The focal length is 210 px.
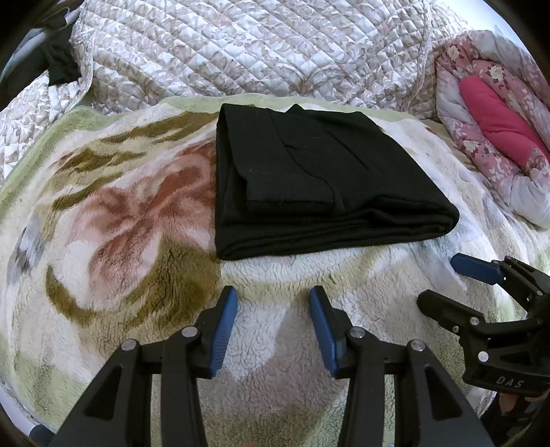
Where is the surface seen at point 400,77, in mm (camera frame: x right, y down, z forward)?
(287, -354, 308)

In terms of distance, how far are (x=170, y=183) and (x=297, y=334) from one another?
15.6 centimetres

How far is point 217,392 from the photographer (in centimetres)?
8.2

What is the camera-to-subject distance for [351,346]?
6.8 centimetres

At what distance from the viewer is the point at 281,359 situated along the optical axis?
0.096m

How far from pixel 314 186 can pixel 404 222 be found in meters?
0.077

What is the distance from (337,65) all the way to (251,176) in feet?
1.210

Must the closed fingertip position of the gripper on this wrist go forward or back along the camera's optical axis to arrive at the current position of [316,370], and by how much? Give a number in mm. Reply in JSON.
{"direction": "back", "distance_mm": 38}

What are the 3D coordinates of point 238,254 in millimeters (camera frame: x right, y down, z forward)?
(-20, 11, 124)

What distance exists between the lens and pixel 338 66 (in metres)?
0.296

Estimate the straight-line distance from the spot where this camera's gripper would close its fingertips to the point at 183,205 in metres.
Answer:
0.089

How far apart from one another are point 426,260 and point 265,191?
0.136 metres

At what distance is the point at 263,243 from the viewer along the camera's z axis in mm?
122

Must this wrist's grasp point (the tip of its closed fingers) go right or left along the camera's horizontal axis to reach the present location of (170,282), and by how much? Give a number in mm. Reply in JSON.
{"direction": "left", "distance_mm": 61}

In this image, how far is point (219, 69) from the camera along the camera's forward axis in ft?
0.938

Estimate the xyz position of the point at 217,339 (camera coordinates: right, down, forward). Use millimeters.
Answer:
(-22, 41, 75)

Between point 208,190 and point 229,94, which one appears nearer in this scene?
point 208,190

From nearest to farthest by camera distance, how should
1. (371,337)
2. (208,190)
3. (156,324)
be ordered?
(371,337) → (156,324) → (208,190)

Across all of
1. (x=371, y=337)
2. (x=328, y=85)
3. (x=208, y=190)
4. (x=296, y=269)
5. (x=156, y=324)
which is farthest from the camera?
(x=328, y=85)

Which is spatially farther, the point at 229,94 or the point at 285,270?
the point at 229,94

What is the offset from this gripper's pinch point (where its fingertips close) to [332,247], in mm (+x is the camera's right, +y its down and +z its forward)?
(40, -27, 4)

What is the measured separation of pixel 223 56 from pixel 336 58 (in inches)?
8.22

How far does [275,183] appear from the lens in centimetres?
11.4

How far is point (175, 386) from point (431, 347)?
0.146 meters

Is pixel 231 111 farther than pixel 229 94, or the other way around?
pixel 229 94

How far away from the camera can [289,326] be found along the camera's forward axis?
4.22 inches

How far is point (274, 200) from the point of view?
0.354 ft
